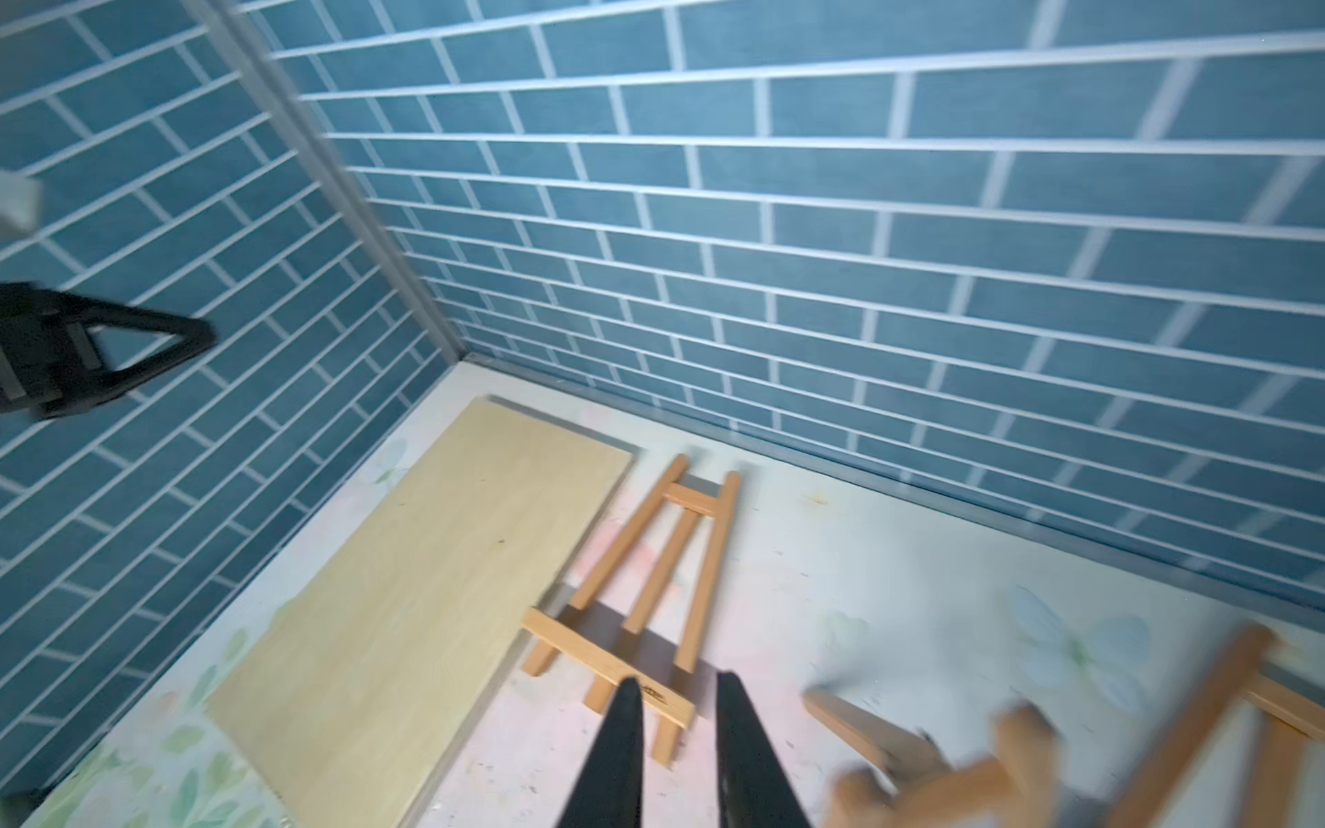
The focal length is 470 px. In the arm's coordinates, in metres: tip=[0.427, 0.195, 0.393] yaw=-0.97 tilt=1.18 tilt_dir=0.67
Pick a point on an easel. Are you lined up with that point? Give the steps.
Easel: pixel (669, 700)
Going straight down, the gripper lands at: (753, 818)
Error right in the image ≈ -0.061 m
Error up in the image ≈ 0.075 m
Image right, in the arm's axes = (cos(yaw), sin(yaw)) = (cos(-0.97), sin(-0.97)) = (0.565, -0.825)
Image up, in the arm's axes = (-sin(yaw), cos(yaw)) = (0.825, 0.565)
Move = error right × image right + error up × image up = -0.061 × (0.565, -0.825) + 0.075 × (0.825, 0.565) = (0.027, 0.093) m
New position = tip + move = (0.427, 0.195) + (0.027, 0.093) = (0.454, 0.288) m
Length of the move = √(0.027² + 0.093²) = 0.097 m
Lined up (within 0.02 m)? 0.097 ≥ 0.02, so no
